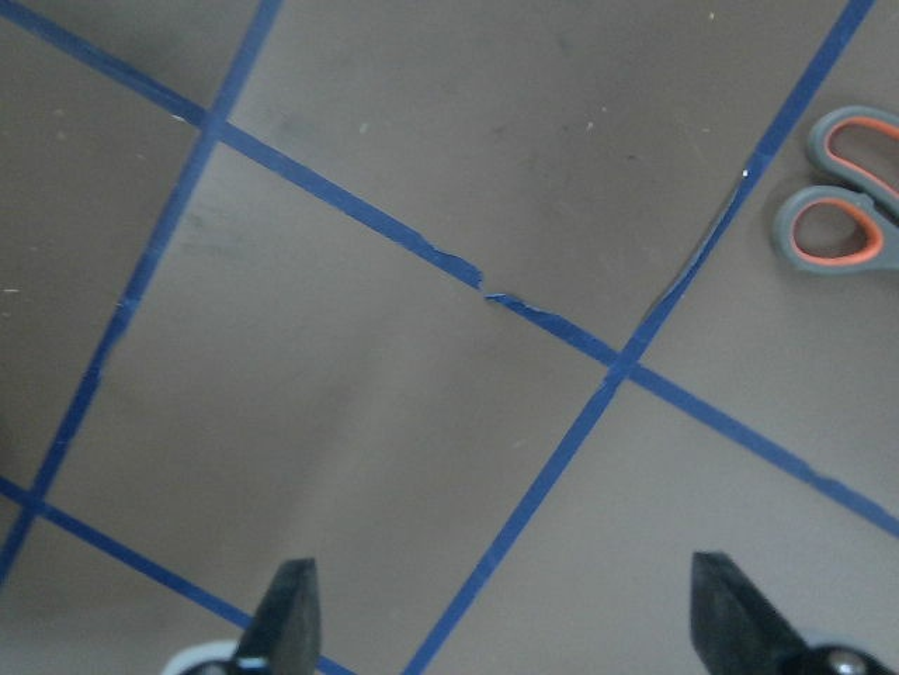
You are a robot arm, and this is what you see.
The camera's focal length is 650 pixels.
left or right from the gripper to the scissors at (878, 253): Right
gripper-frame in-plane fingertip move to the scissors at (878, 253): Right by 7.3 in; up by 3.2 in
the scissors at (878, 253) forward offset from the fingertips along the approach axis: 6.0 in
